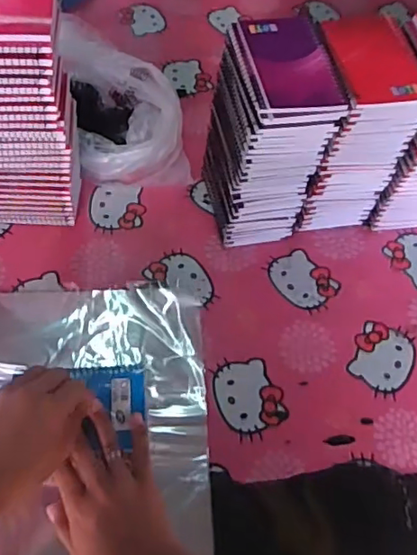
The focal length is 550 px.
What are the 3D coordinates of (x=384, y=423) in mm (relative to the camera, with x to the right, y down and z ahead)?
(196, 161, 644)

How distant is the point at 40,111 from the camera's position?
53.9cm

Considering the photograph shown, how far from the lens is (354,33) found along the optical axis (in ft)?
1.932

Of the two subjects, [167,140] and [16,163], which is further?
[167,140]

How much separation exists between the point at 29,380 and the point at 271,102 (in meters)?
0.330

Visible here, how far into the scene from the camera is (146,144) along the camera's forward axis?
2.408 feet

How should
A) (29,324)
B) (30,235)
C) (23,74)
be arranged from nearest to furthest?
1. (23,74)
2. (29,324)
3. (30,235)

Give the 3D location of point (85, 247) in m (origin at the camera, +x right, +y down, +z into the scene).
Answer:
(-0.161, -0.040, 0.710)

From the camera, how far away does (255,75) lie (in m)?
0.525

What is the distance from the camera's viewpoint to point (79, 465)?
516 millimetres

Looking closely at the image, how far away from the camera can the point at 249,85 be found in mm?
538

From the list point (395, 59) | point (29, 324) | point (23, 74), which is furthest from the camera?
point (29, 324)

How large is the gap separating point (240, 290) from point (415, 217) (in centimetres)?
26.6

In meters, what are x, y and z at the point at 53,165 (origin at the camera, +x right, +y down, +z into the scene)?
(-0.178, -0.129, 0.616)

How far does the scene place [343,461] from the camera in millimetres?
616

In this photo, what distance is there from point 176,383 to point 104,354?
8.8 centimetres

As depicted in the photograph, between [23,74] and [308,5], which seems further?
[308,5]

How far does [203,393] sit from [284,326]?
0.135 metres

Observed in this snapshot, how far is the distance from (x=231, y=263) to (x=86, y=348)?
212 millimetres

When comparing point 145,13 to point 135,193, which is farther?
point 145,13

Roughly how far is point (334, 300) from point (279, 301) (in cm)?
7.0

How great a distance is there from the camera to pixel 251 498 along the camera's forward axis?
1.962 ft

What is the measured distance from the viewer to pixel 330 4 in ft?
3.318
